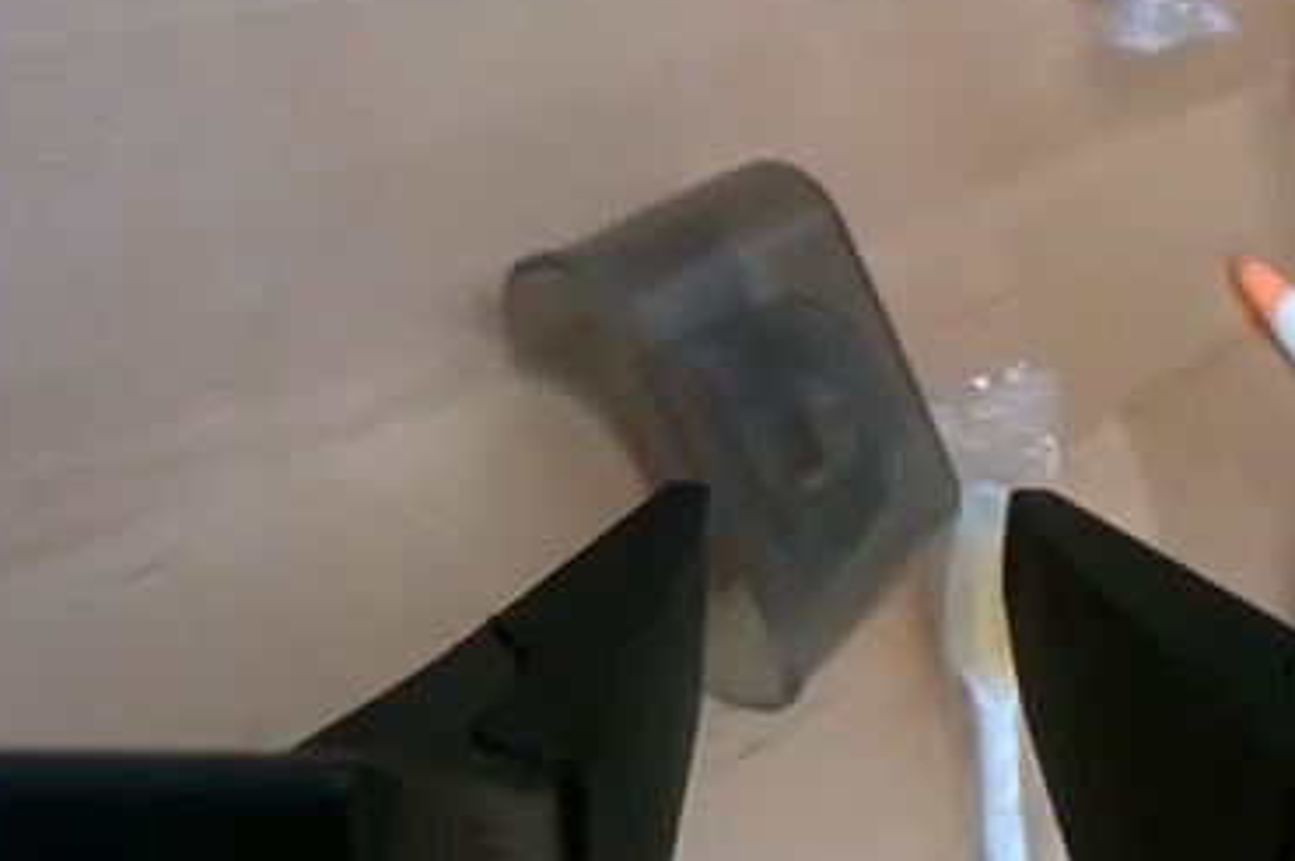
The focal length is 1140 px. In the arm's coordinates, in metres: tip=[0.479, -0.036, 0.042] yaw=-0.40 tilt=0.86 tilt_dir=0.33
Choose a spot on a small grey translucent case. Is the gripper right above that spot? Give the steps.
Small grey translucent case: at (740, 411)
Going straight down, the gripper lands at: (757, 535)
Offset right in the image ~ -0.003 m
Offset up in the image ~ 0.013 m
Image right, in the arm's axes = (cos(yaw), sin(yaw)) = (cos(-0.40), sin(-0.40)) = (0.921, -0.389)
Image up, in the arm's axes = (-sin(yaw), cos(yaw)) = (0.389, 0.921)
Move = offset right * image right + offset up * image up = -0.003 * (0.921, -0.389) + 0.013 * (0.389, 0.921) = (0.002, 0.013) m
New position = tip + move = (0.479, -0.036) + (0.002, 0.013) = (0.481, -0.023) m
Length of the move = sqrt(0.002**2 + 0.013**2) = 0.013 m
Lined up (within 0.02 m)? 0.013 < 0.02, so yes
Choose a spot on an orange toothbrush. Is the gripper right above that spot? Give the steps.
Orange toothbrush: at (981, 712)
Going straight down, the gripper lands at: (757, 535)
Offset right in the image ~ 0.063 m
Offset up in the image ~ -0.026 m
Image right, in the arm's axes = (cos(yaw), sin(yaw)) = (cos(-0.40), sin(-0.40)) = (0.921, -0.389)
Image up, in the arm's axes = (-sin(yaw), cos(yaw)) = (0.389, 0.921)
Move = offset right * image right + offset up * image up = 0.063 * (0.921, -0.389) + (-0.026) * (0.389, 0.921) = (0.048, -0.048) m
New position = tip + move = (0.479, -0.036) + (0.048, -0.048) = (0.527, -0.084) m
Length of the move = sqrt(0.048**2 + (-0.048)**2) = 0.068 m
Lined up (within 0.02 m)? 0.068 >= 0.02, so no
